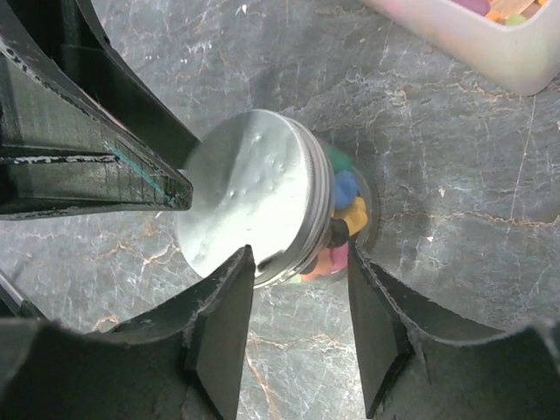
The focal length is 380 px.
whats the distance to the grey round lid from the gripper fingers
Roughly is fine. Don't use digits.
five centimetres

